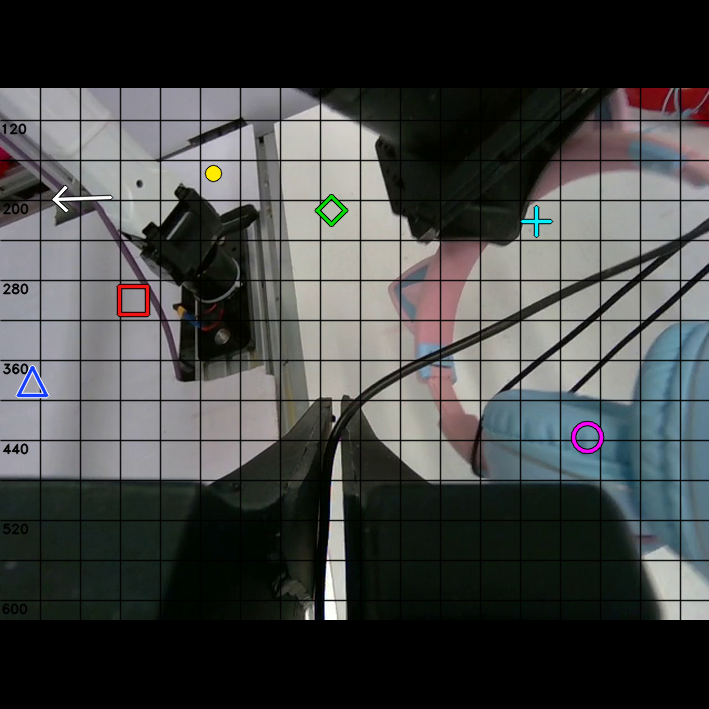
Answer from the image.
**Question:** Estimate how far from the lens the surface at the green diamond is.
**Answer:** Approximately 54.6 centimeters.

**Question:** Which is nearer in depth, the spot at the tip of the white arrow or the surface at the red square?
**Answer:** The surface at the red square.

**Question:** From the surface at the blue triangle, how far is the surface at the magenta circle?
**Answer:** Approximately 67.5 centimeters.

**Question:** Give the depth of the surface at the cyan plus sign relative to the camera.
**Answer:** Approximately 45.2 centimeters.

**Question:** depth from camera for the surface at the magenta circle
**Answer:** Approximately 15.5 centimeters.

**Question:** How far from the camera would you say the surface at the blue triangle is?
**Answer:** Approximately 58.3 centimeters.

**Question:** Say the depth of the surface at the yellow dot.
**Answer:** Approximately 64.7 centimeters.

